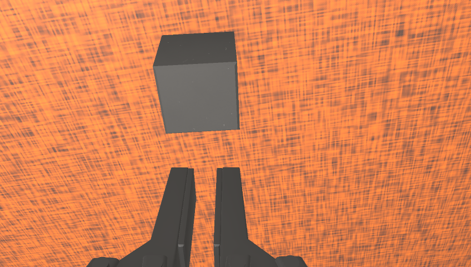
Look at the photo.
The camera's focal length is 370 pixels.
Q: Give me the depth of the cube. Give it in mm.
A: Around 177mm.
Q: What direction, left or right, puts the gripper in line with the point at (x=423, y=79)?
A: Right.
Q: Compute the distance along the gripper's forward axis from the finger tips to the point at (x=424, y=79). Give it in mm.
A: Around 96mm.
